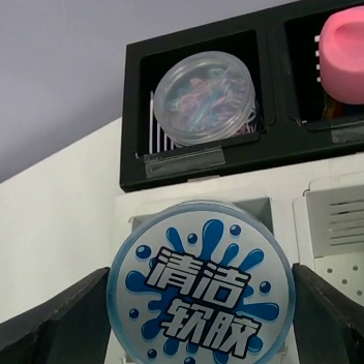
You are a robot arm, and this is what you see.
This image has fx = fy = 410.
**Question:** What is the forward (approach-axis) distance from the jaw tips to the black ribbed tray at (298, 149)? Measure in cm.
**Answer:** about 8.0 centimeters

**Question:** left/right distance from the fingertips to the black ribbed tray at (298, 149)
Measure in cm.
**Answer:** 4.7 centimeters to the right

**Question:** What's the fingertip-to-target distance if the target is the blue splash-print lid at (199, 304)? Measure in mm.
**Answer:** about 20 millimeters

